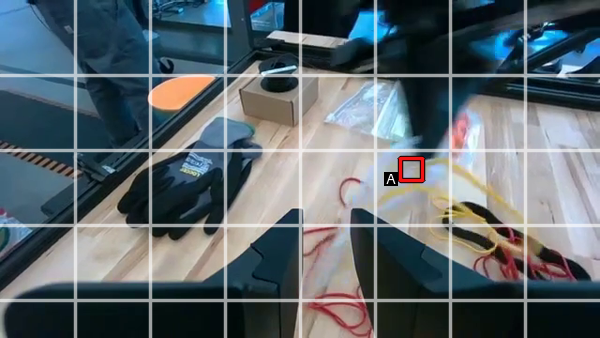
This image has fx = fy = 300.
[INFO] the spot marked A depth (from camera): 446 mm
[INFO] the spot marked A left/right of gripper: right
